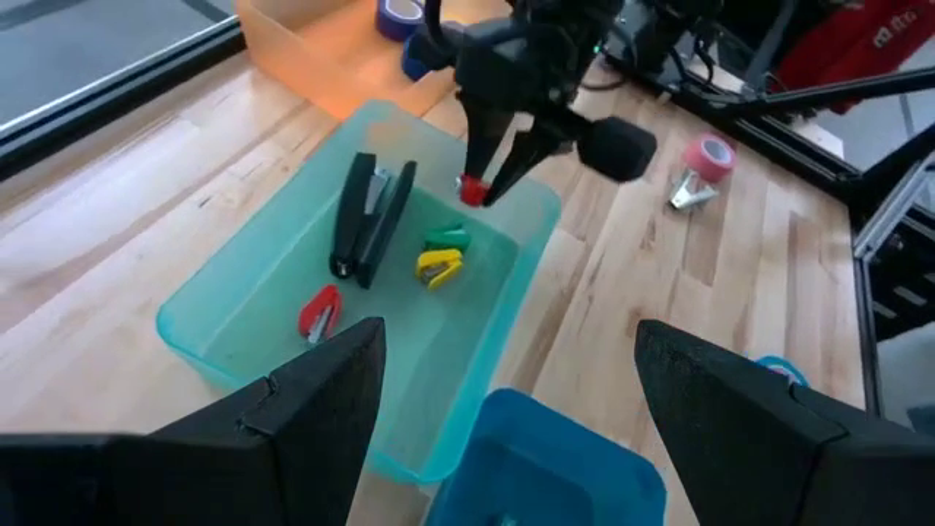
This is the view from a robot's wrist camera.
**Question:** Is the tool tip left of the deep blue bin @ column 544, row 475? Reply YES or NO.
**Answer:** YES

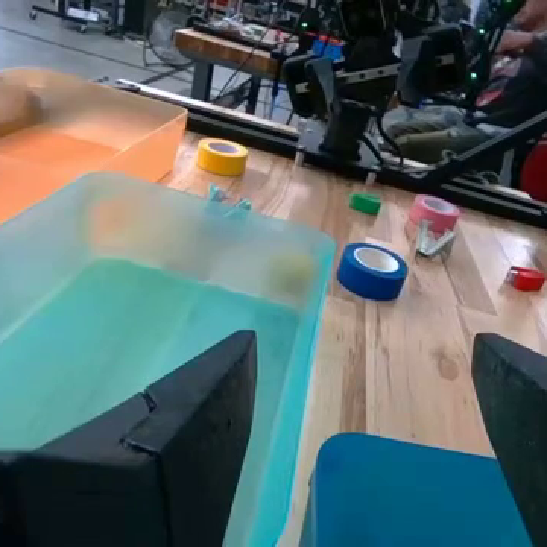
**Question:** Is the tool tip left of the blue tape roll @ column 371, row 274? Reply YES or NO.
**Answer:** YES

